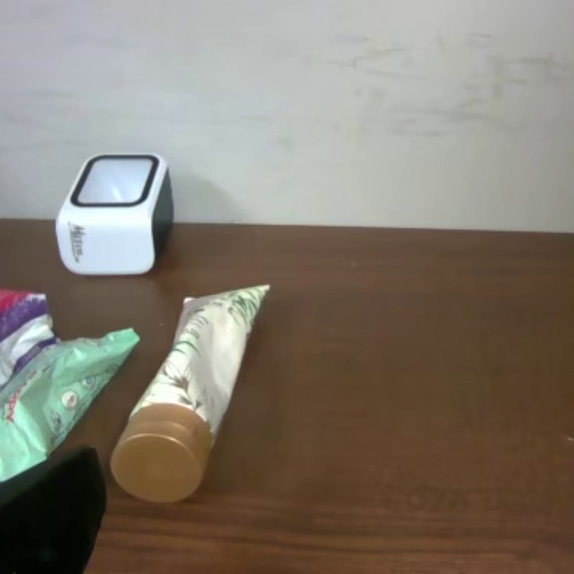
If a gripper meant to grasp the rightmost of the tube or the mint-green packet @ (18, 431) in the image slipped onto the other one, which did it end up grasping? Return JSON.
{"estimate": "the mint-green packet"}

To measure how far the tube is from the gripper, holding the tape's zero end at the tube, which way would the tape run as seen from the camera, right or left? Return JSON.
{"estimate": "right"}

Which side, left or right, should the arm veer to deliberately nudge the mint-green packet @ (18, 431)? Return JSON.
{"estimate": "left"}

